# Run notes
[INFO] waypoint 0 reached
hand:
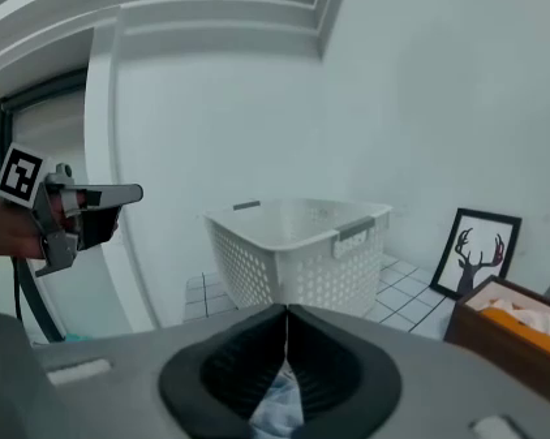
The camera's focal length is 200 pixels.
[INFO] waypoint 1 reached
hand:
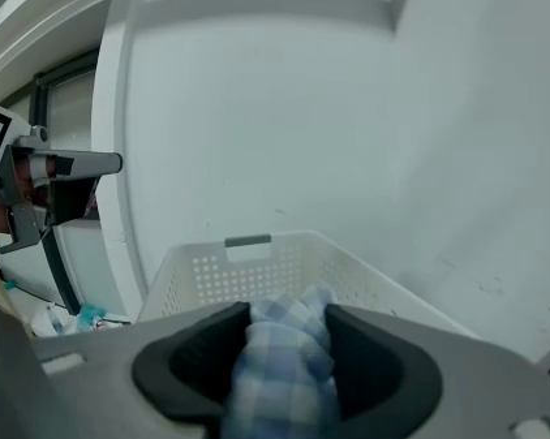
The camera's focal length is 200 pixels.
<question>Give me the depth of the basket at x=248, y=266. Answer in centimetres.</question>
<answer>35.5 centimeters</answer>
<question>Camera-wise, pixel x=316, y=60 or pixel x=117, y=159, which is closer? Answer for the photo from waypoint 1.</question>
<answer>Pixel x=117, y=159</answer>
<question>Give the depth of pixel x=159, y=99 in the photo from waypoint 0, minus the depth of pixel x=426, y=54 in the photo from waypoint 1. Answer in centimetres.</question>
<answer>30.7 centimeters</answer>
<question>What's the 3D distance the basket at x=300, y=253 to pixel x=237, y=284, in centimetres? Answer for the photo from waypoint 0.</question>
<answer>19.9 centimeters</answer>
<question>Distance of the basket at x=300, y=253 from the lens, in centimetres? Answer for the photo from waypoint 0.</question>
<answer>20.9 centimeters</answer>
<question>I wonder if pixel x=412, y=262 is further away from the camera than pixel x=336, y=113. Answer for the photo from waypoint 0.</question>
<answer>No</answer>
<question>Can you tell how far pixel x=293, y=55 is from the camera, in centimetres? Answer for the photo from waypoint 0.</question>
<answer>76.0 centimeters</answer>
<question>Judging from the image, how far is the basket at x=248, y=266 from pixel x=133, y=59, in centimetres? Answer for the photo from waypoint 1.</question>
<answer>79.3 centimeters</answer>
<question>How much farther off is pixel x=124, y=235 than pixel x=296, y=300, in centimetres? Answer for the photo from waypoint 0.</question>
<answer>47.4 centimeters</answer>
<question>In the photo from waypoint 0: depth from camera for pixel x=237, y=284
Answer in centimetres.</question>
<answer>36.0 centimeters</answer>
